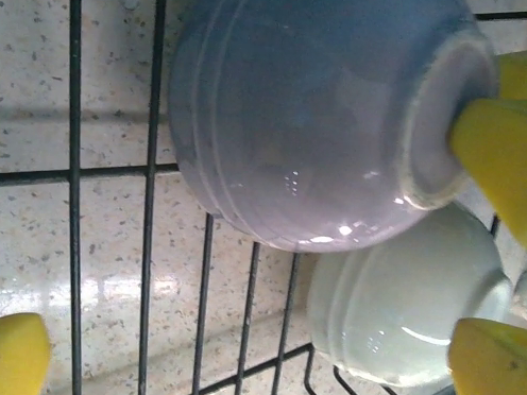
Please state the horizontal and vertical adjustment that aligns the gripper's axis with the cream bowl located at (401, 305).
right by 65 mm, down by 50 mm
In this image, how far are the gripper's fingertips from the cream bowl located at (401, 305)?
~105 mm
